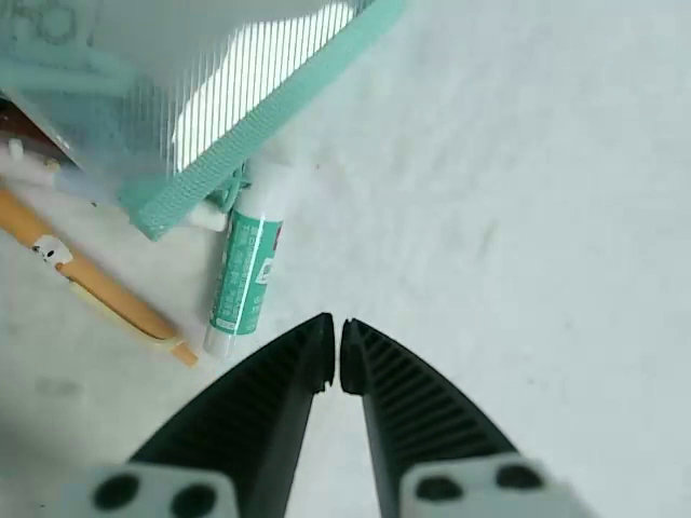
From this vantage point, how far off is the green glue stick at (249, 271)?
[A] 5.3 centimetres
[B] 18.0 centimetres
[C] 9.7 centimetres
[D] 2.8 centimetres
[B]

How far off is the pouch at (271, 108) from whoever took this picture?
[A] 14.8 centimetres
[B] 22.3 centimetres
[A]

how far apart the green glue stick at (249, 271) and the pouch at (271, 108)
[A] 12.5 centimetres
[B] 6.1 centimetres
[B]

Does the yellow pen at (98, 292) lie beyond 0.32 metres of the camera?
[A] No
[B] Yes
[A]

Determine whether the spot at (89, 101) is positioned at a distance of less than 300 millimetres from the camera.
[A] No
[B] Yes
[B]

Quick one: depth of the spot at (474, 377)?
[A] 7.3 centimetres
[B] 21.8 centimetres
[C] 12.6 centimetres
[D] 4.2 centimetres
[B]

